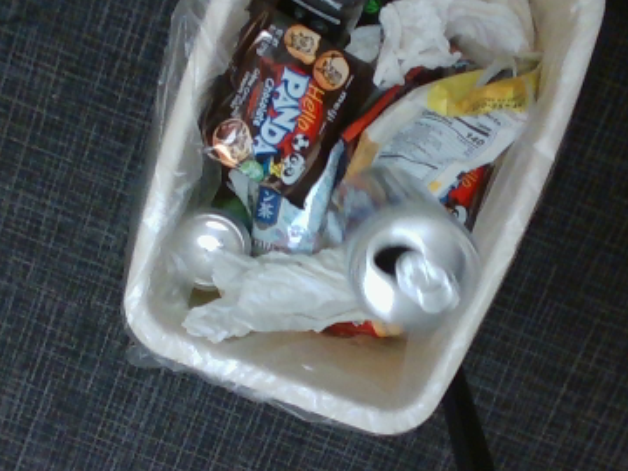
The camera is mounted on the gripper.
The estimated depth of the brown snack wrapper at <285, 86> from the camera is 68.9 cm.
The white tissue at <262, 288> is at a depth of 72.0 cm.
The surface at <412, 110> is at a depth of 66.8 cm.
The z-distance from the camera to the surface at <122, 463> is 115.9 cm.
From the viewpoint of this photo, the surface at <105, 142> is 108.9 cm away.
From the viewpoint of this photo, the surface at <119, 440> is 115.2 cm away.
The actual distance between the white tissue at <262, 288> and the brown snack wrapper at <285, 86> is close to 13.8 cm.
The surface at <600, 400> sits 115.7 cm from the camera.
